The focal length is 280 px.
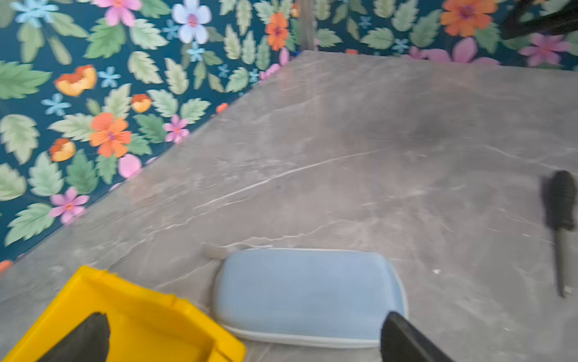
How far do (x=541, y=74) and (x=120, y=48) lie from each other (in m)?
0.728

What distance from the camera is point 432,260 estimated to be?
1.049 ft

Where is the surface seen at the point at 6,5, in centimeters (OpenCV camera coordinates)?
(-37.3, -21.7, 30.5)

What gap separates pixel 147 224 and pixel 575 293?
48.1cm

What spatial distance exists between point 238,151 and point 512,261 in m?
0.390

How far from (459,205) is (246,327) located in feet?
0.927

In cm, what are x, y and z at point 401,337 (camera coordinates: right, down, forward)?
(3.3, 4.4, 9.2)

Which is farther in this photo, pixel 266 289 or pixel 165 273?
pixel 165 273

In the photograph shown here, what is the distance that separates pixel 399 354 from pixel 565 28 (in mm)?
269

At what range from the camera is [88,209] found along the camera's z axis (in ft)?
1.475

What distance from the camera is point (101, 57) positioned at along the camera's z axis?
41.0 cm

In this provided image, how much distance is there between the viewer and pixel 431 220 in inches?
14.01

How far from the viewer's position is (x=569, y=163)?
39.5cm

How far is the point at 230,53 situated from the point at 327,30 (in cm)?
29.5

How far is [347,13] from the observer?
2.293 ft

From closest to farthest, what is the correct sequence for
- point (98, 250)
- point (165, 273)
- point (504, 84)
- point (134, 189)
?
point (165, 273) → point (98, 250) → point (134, 189) → point (504, 84)

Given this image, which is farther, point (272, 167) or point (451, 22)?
point (451, 22)

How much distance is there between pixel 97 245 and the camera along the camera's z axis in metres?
0.384

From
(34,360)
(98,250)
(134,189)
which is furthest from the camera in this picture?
(134,189)

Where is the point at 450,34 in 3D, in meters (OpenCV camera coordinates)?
(0.325, -0.284, 0.615)

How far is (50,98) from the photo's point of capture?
0.374m

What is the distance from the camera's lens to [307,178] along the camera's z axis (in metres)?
0.432

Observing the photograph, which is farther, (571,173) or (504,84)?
(504,84)
